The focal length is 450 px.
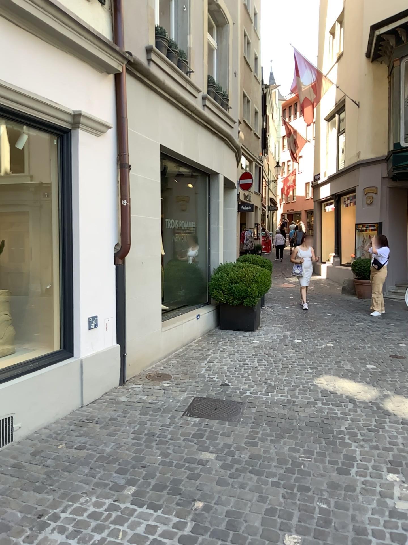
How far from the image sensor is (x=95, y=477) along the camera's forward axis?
2.93m

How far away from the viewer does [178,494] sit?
2768 mm

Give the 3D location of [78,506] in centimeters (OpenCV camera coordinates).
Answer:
(-73, 136, 262)

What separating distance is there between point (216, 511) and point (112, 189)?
10.4 ft

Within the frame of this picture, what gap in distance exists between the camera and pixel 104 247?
4.52m

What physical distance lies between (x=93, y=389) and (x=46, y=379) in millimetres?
709

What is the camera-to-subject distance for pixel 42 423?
3.66 m

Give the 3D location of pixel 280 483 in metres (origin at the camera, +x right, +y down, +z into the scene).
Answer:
(0.49, 1.37, 2.92)

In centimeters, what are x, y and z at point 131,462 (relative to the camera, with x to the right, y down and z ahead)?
(-51, 132, 313)

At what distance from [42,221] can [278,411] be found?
2954 mm

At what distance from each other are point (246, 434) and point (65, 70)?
3.37 m

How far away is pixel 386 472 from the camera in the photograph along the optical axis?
307 centimetres

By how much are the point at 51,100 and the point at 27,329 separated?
231 cm

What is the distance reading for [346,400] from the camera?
4406 millimetres

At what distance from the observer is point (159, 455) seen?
10.6ft

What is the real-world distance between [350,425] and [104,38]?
4064mm

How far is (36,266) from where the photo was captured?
4.59 meters

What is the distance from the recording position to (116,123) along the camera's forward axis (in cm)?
460
